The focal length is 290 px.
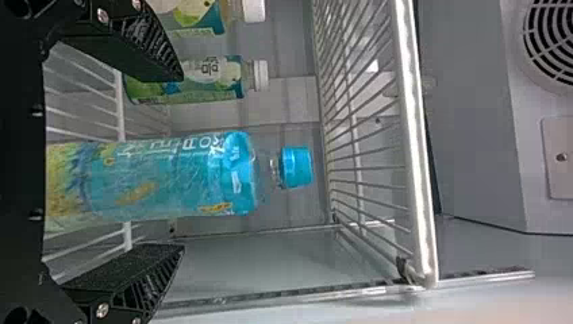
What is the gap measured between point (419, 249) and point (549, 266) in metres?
0.150

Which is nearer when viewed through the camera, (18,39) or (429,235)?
(18,39)

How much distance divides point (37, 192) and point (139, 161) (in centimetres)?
12.9

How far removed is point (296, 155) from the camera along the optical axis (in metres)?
0.224

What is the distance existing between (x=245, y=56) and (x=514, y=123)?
0.434 m

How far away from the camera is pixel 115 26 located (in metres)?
0.128

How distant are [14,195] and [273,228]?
1.509 ft

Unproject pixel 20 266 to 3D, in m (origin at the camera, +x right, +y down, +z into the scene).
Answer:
(-0.066, 0.026, 0.072)

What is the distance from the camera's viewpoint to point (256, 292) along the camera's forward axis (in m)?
0.244

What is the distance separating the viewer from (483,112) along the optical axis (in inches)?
15.96

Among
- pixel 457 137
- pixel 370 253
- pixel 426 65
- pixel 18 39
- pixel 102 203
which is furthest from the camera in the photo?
pixel 426 65

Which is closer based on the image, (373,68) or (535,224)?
(535,224)

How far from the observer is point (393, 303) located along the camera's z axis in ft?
0.687

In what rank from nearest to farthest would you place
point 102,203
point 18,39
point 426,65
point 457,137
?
point 18,39 < point 102,203 < point 457,137 < point 426,65

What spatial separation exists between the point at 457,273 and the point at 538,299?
5.1cm

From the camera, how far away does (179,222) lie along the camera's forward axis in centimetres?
51.4

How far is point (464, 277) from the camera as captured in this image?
0.760 ft

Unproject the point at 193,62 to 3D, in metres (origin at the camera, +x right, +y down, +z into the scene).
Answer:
(-0.119, -0.120, 0.359)

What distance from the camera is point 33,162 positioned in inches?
2.97

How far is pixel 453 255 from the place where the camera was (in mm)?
297

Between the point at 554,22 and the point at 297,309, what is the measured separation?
0.408 meters

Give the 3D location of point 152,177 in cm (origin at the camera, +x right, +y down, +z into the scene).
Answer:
(-9.4, 1.1, 19.8)
